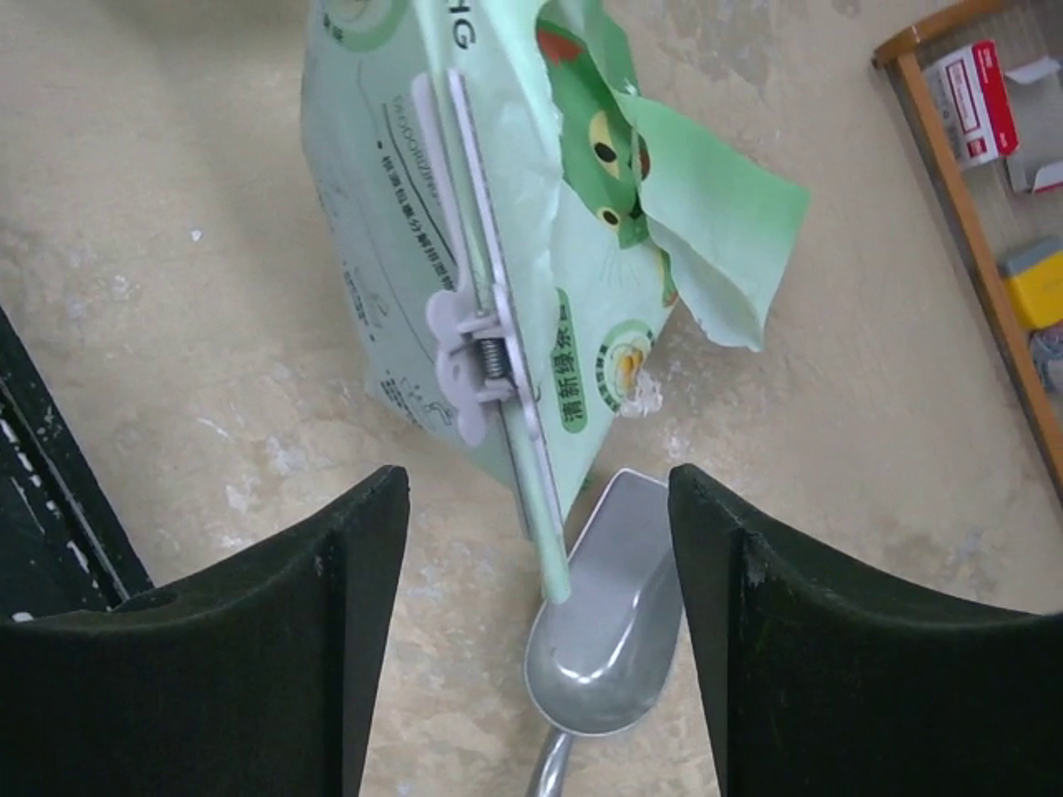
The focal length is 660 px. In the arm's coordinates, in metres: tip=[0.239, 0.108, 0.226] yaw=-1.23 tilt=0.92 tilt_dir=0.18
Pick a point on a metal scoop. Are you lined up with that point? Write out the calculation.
Metal scoop: pixel (600, 655)
Where the gripper would land if lowered straight down: (505, 460)
Error right in the image ≈ 0.077 m
Error up in the image ≈ -0.126 m
Image right, in the arm's axes = (cos(yaw), sin(yaw)) = (cos(-1.23), sin(-1.23)) = (0.334, -0.942)
Image up, in the arm's axes = (-sin(yaw), cos(yaw)) = (0.942, 0.334)
Move = error right × image right + error up × image up = 0.077 × (0.334, -0.942) + (-0.126) × (0.942, 0.334) = (-0.093, -0.115) m
Goal = tip + move = (0.239, 0.108) + (-0.093, -0.115) = (0.146, -0.007) m
Length of the move = √((-0.093)² + (-0.115)²) = 0.148 m
Lined up (within 0.02 m)? 0.148 ≥ 0.02, so no
